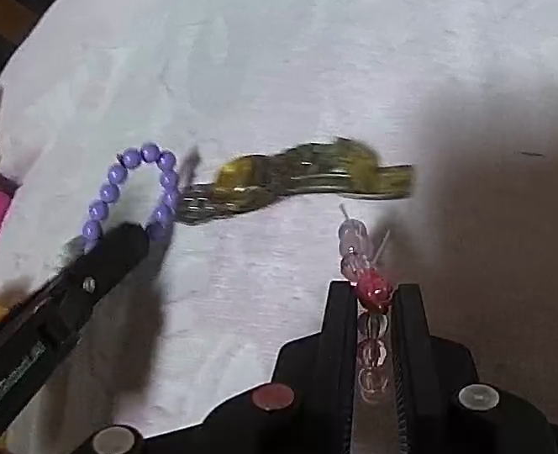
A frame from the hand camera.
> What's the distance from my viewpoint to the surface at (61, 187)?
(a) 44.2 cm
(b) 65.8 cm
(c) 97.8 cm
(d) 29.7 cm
a
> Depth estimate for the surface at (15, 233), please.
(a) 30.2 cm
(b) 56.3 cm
b
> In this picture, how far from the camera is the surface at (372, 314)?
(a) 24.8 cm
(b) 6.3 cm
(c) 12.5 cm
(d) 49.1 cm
c
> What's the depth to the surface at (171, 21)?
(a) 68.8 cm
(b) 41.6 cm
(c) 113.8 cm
b
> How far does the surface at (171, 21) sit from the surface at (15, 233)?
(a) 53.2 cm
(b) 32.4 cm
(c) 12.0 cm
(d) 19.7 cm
b
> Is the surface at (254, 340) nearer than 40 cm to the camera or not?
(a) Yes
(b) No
a
